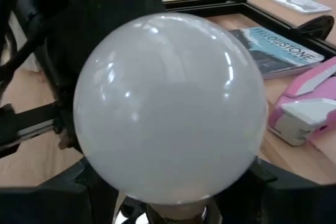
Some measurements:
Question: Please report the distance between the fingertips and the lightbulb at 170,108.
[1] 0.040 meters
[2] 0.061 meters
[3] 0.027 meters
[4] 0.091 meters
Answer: [2]

